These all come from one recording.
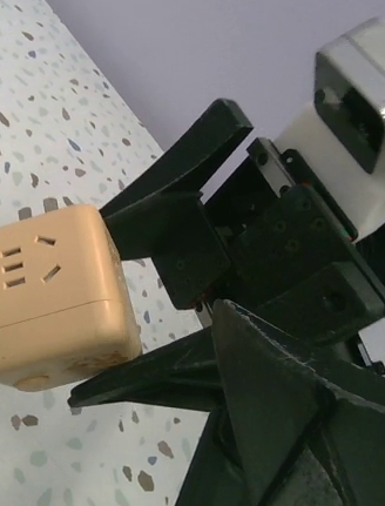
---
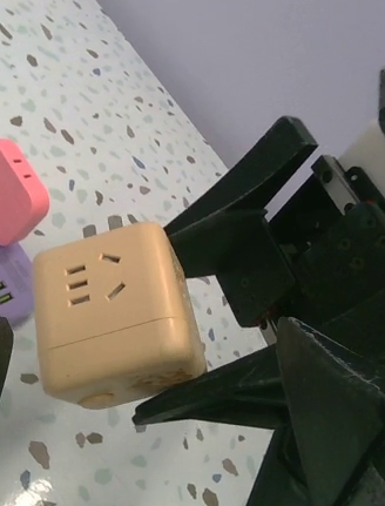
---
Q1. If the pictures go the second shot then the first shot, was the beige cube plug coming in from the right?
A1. Yes.

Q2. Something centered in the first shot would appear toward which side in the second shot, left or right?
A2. Right.

